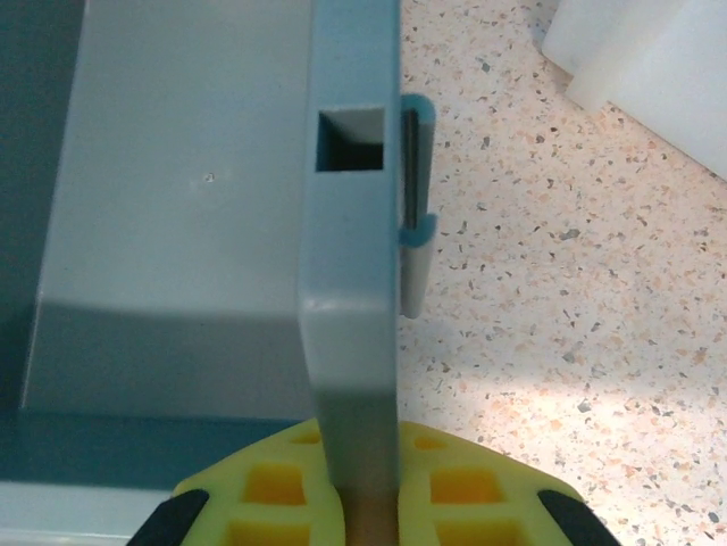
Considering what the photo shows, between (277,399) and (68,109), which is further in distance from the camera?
(68,109)

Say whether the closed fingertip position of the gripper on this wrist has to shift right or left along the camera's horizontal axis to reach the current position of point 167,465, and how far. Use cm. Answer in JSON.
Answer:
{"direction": "left", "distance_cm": 6.2}

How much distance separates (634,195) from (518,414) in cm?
9.0

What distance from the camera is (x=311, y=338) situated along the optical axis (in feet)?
0.15

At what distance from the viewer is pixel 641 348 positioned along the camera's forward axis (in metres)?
0.15

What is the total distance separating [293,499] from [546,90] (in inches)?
6.65

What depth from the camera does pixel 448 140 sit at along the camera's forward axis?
172mm

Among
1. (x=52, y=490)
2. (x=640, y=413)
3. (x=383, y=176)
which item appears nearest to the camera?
(x=383, y=176)

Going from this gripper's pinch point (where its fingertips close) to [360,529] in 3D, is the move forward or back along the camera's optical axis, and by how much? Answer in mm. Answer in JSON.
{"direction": "back", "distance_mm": 23}

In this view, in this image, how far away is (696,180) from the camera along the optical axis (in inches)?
6.30

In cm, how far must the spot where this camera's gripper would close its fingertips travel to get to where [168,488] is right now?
6.8

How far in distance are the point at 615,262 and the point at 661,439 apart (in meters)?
0.06

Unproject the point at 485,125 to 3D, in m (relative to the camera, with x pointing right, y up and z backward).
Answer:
(0.046, 0.059, -0.171)

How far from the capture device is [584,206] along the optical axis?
16.2 cm

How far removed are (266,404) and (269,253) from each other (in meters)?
0.06

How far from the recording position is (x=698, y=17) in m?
0.10

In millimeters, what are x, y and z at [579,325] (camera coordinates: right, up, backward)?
(75, -17, -156)

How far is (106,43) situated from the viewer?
190 millimetres

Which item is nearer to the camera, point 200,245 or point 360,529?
point 360,529

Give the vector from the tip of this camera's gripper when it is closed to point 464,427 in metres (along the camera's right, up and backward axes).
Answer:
(0.033, -0.017, -0.061)

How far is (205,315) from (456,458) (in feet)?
0.40

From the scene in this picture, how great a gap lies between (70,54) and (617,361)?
0.25 m

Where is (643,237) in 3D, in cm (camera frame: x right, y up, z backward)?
(10.0, 1.5, -15.8)

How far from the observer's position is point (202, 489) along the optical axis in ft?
0.21

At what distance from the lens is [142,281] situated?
0.17m

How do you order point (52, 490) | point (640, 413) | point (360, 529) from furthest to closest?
1. point (640, 413)
2. point (52, 490)
3. point (360, 529)

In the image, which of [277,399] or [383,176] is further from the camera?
[277,399]
